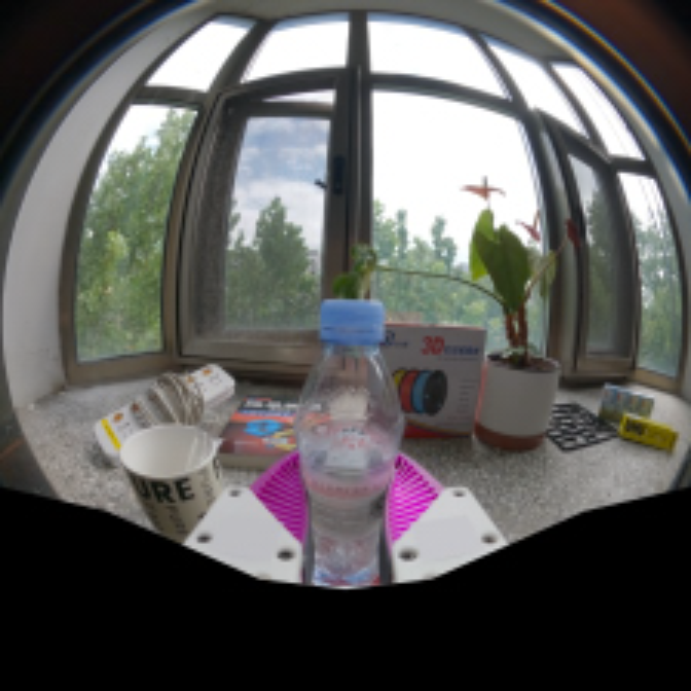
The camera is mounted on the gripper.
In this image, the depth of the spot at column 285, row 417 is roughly 49.6cm.
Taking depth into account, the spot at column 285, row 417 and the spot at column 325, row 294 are 34.1cm apart.
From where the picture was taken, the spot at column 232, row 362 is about 75.0cm away.
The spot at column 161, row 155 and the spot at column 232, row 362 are 85.3cm apart.
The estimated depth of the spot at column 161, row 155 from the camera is 61.7cm.
